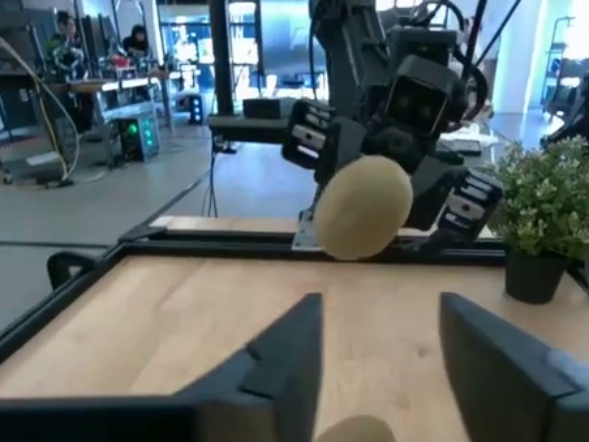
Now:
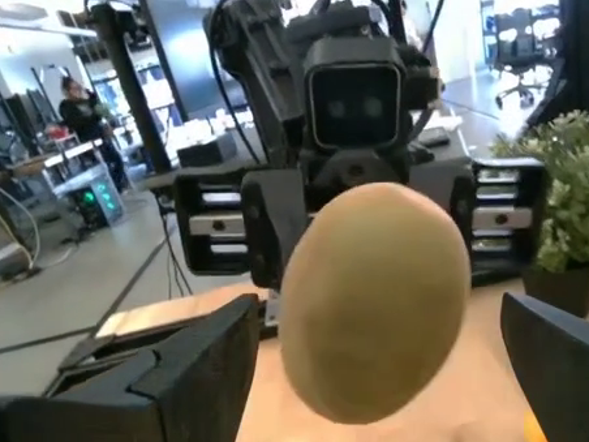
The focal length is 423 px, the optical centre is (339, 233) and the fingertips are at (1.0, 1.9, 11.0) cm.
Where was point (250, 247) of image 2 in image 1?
[320, 157]
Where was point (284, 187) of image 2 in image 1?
[354, 133]
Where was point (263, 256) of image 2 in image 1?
[324, 166]
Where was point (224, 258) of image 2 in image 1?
[303, 155]
